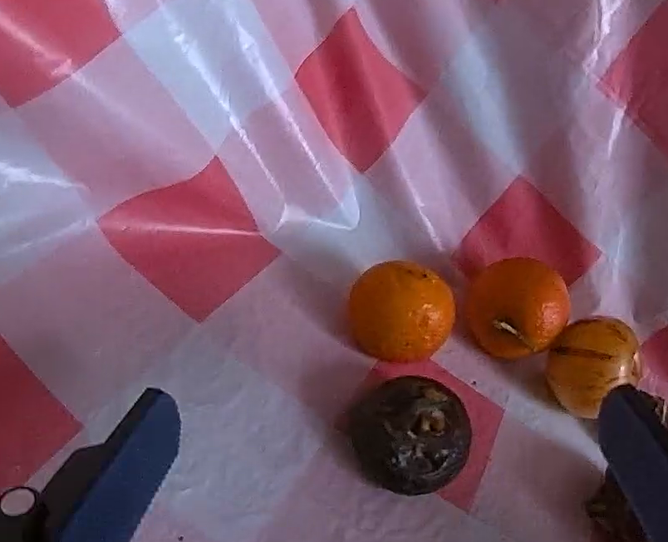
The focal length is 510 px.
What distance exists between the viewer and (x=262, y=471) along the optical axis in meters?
0.146

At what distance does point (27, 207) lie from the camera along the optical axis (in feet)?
0.497

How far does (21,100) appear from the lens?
130 mm

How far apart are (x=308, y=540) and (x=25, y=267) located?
128 millimetres

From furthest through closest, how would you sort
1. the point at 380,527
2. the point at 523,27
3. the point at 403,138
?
1. the point at 403,138
2. the point at 523,27
3. the point at 380,527

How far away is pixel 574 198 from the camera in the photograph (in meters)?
0.216

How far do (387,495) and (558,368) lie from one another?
0.099 m

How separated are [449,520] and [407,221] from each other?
134 millimetres

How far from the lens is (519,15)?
0.629 feet

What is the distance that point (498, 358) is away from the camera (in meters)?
0.222

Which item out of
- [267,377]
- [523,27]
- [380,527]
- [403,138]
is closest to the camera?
[380,527]

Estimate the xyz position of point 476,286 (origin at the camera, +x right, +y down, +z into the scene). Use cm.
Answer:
(6.1, 0.7, 21.5)

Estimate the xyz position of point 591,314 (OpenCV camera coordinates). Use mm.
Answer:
(128, 23, 234)

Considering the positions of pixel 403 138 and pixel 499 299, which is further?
pixel 403 138

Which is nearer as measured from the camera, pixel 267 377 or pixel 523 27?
pixel 267 377

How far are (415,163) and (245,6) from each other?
0.104 metres

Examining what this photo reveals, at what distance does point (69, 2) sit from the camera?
0.422 ft

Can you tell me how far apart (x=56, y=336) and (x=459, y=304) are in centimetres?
17.1

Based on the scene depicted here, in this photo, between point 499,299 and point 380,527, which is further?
point 499,299

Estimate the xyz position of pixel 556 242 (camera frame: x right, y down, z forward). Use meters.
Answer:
(0.105, -0.013, 0.228)

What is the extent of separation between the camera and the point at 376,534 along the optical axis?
0.144 metres

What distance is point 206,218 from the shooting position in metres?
0.197

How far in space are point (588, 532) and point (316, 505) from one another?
0.115 meters
